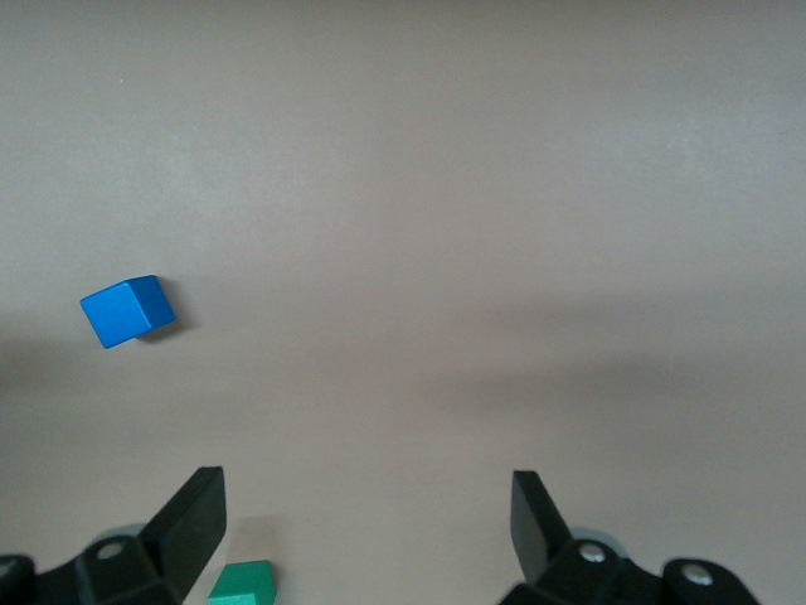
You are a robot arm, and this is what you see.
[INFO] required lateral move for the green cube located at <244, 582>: left
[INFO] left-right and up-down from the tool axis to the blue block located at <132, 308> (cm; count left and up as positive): 22.9, 2.5
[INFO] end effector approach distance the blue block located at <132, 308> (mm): 273
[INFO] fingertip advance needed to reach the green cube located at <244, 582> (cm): 30.7
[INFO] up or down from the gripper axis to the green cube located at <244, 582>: down
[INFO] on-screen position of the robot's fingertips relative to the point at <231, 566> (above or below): above
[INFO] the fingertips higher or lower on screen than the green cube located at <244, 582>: higher
